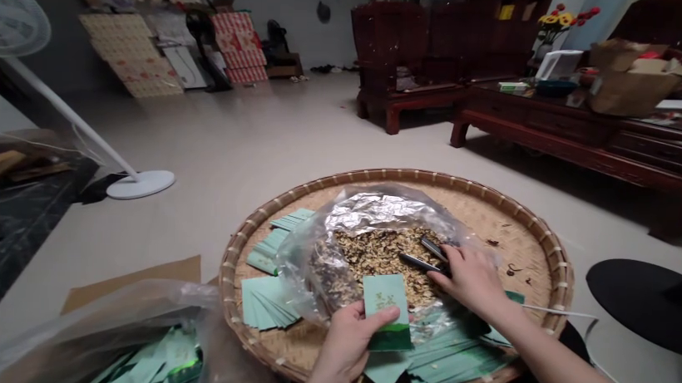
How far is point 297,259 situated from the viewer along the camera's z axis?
431 mm

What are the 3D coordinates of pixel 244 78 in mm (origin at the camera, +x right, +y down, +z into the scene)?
(-1588, -2509, 4598)

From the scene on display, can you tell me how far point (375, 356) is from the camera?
35.2 centimetres

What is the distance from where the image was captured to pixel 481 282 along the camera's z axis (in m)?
0.336

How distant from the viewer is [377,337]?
1.073 ft

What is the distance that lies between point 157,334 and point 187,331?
0.141 metres

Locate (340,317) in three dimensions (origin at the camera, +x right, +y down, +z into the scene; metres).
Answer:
(0.001, 0.215, 0.333)

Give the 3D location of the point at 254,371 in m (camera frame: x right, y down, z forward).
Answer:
(-0.136, 0.384, 0.427)

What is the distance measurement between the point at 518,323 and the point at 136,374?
0.728 metres

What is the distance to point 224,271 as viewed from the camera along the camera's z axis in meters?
0.526

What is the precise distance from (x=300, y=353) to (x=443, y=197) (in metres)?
0.575

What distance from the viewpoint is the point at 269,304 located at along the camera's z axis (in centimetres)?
49.9

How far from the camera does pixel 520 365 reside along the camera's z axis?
0.299m

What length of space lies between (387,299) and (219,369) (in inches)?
15.02

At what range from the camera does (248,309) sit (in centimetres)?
49.2

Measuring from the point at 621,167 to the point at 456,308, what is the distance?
4.286 ft

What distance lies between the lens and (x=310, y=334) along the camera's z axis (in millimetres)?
449

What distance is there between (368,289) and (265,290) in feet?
0.924
